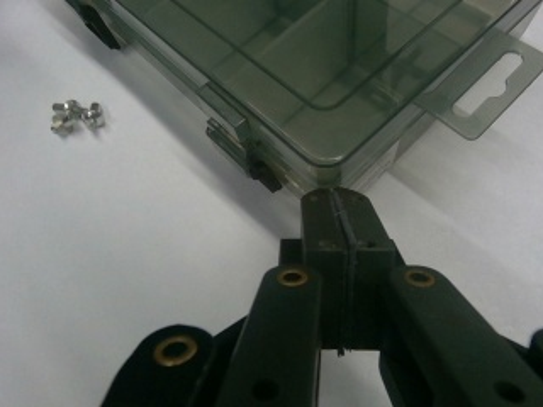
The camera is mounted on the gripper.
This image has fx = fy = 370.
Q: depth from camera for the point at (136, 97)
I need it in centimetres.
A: approx. 18.0 cm
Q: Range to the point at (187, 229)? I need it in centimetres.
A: approx. 15.0 cm
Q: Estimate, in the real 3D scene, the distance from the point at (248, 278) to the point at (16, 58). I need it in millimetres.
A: approx. 177 mm
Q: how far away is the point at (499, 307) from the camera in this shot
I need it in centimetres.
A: approx. 11.9 cm
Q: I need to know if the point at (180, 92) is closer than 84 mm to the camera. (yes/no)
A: no
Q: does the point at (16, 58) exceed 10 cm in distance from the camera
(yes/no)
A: yes
